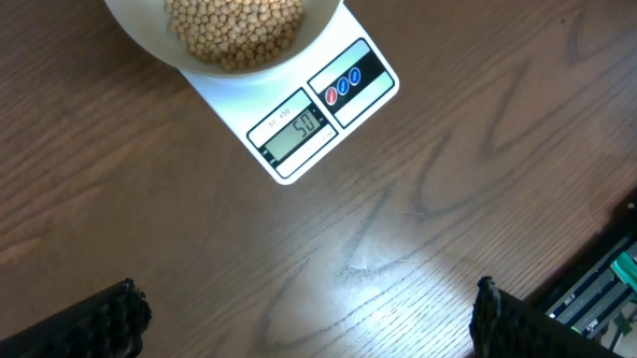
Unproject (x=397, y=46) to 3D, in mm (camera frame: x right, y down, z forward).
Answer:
(78, -131, 348)

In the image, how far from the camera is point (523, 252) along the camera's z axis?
371 mm

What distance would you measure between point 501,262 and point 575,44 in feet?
0.800

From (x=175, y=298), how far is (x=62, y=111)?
0.200m

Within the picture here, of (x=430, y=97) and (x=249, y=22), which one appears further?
(x=430, y=97)

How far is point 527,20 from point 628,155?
185 mm

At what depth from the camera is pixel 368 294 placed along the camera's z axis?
13.81 inches

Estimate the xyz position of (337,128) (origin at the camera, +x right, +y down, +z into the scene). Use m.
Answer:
(0.017, -0.047, 0.327)

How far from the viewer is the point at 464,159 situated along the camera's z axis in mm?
360

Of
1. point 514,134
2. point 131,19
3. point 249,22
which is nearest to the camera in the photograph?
point 131,19

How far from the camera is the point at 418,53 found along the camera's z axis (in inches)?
13.79

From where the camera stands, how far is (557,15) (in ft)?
1.210

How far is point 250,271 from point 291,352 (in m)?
0.091

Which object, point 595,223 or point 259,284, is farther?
point 595,223

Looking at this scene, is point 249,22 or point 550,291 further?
point 550,291

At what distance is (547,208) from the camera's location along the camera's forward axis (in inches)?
14.70

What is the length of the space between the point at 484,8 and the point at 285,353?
40.2cm

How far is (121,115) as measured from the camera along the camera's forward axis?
31.6 centimetres

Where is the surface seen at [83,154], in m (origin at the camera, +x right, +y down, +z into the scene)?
(-0.214, -0.022, 0.312)

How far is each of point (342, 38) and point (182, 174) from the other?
19.4 cm

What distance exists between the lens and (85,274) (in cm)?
31.5

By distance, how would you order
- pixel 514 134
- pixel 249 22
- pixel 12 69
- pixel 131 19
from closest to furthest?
1. pixel 131 19
2. pixel 249 22
3. pixel 12 69
4. pixel 514 134

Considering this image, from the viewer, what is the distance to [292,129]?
0.319m
